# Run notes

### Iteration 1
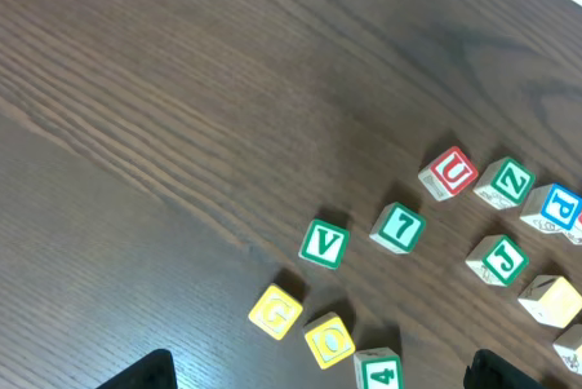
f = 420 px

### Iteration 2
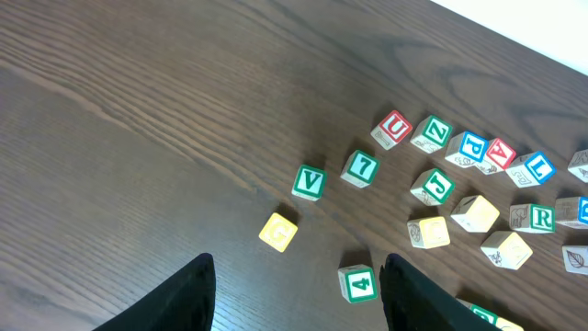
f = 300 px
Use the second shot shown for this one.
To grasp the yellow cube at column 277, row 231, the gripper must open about 3.2 cm.
